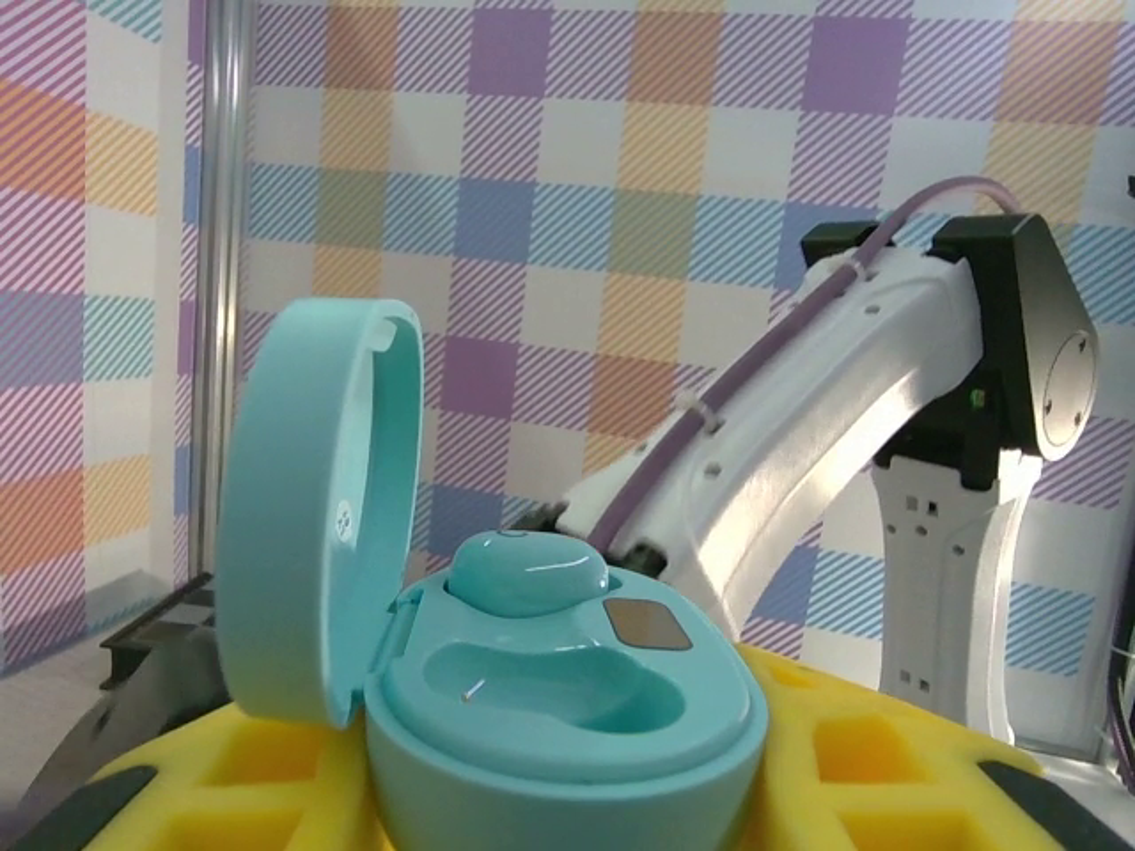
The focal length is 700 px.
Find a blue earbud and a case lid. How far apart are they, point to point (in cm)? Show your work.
Blue earbud: at (509, 575), depth ≈ 8.3 cm
Case lid: at (321, 474), depth ≈ 5.4 cm
Gap in the image plane ≈ 1.9 cm
Depth gap = 8.3 − 5.4 = 2.9 cm
Total distance = √(gap in the image plane² + depth gap²) = √(1.9² + 2.9²) = 3.5 cm
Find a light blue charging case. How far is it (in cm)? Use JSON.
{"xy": [612, 743], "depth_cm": 5.4}
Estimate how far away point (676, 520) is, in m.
0.208
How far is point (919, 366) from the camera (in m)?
0.253
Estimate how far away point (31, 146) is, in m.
0.612
